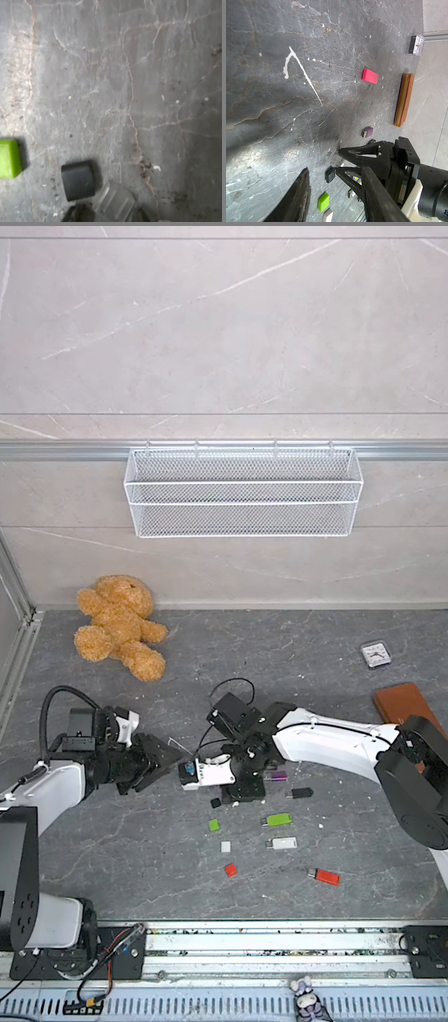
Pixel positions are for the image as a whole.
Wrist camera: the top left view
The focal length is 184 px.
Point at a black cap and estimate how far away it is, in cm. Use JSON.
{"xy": [79, 181], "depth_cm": 9.0}
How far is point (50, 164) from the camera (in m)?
0.095
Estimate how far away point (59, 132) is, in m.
0.094
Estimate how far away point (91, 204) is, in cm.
9.7
